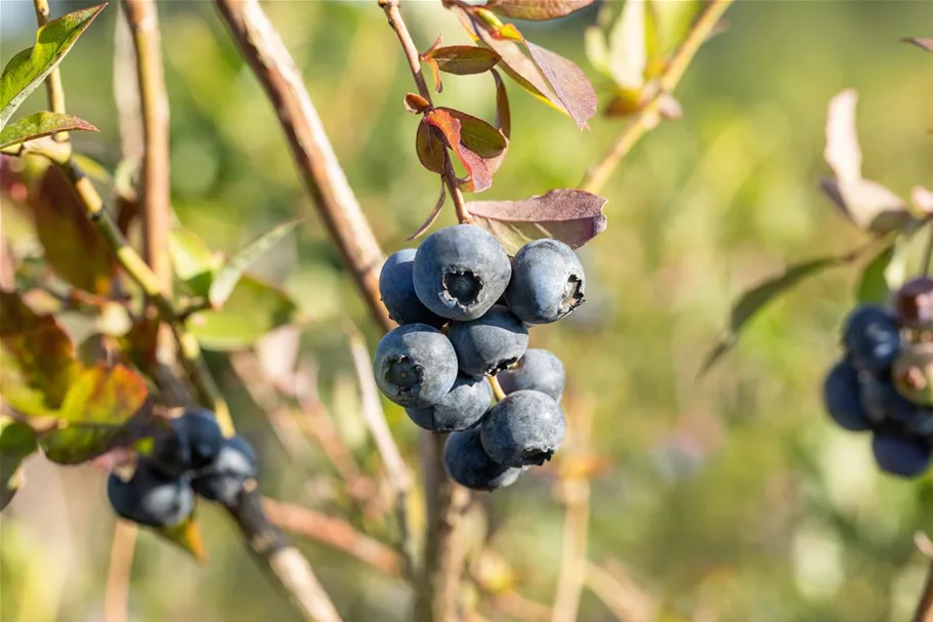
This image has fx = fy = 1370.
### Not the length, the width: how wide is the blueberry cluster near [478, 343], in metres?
0.033 metres

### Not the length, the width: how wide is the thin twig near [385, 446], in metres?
0.004 metres

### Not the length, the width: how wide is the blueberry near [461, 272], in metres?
0.014 metres

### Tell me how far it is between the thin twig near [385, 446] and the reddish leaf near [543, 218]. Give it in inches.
4.0 inches

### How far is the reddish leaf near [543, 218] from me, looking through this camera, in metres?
0.209 metres

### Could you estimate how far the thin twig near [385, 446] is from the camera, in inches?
11.6 inches

